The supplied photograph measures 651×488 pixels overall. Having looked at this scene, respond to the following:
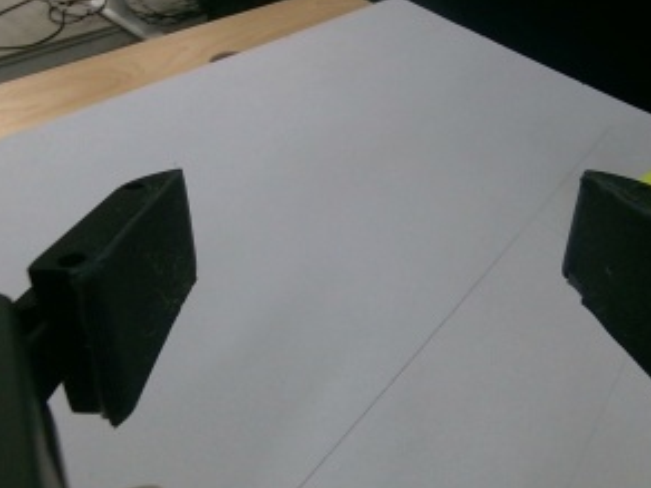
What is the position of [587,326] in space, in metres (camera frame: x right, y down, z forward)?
(0.157, 0.050, 0.282)

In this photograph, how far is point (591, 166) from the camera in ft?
1.31

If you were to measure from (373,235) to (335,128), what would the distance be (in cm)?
11.8

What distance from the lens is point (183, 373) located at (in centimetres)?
23.1

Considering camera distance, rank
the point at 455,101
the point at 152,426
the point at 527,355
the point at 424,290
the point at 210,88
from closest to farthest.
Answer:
1. the point at 152,426
2. the point at 527,355
3. the point at 424,290
4. the point at 210,88
5. the point at 455,101

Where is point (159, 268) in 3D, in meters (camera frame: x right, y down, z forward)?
(-0.027, 0.004, 0.081)

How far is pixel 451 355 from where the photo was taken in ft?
0.84

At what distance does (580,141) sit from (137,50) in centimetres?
42.7

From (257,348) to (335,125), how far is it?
0.21 metres

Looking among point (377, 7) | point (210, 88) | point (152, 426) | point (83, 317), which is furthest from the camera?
point (377, 7)

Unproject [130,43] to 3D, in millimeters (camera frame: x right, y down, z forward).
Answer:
(-698, -721, 1749)

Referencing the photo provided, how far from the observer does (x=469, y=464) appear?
21.9 cm

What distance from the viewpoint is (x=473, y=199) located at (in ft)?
1.15

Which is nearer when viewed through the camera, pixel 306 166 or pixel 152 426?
pixel 152 426

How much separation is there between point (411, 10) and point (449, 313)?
1.443 feet

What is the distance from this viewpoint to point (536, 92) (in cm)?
47.6

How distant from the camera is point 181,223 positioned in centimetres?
8.9

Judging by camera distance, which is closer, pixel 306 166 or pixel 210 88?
pixel 306 166

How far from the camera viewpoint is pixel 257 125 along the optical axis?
14.78 inches

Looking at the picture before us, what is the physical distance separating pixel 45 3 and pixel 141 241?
2268mm

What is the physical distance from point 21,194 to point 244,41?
0.987ft

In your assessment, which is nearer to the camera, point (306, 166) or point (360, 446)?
point (360, 446)

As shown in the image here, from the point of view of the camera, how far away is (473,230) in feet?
1.07
